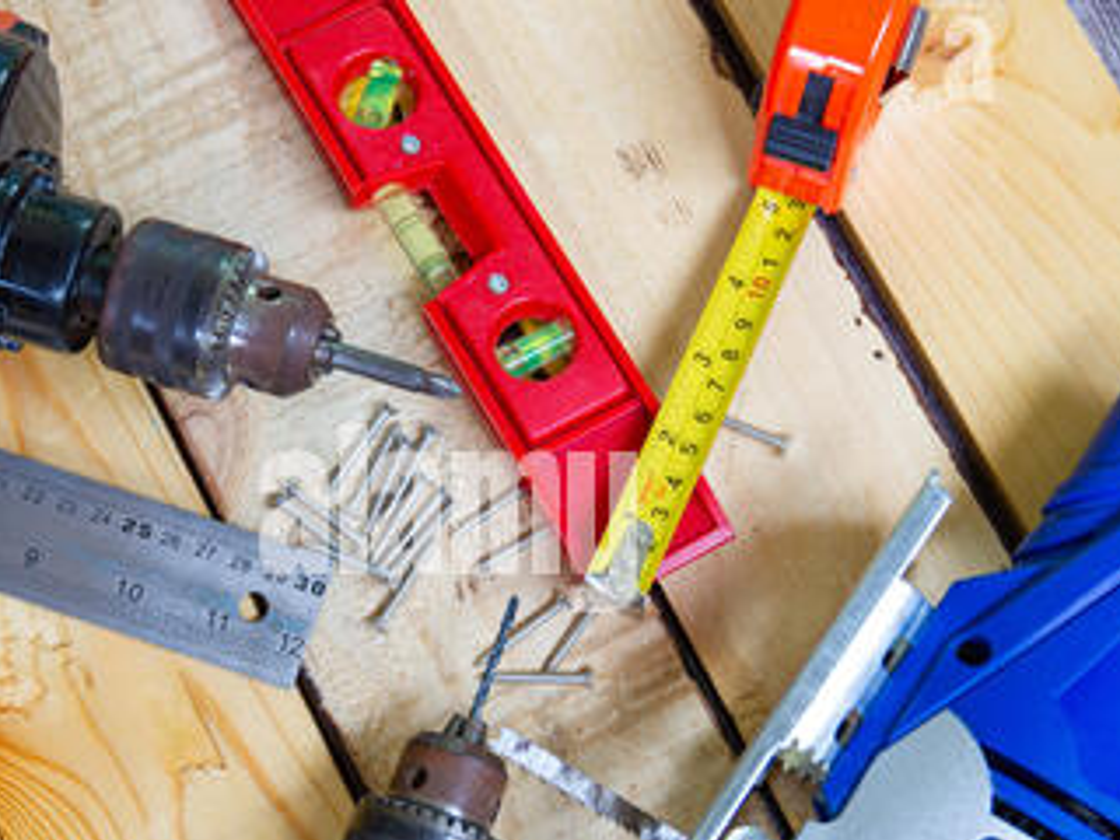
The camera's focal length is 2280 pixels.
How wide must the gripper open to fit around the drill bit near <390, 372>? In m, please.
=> 0.007 meters
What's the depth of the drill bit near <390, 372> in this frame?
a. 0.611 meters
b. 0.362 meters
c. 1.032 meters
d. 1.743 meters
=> a
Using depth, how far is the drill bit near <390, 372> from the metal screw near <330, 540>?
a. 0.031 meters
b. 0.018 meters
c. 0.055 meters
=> c
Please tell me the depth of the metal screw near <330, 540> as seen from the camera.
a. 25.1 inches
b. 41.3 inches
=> a
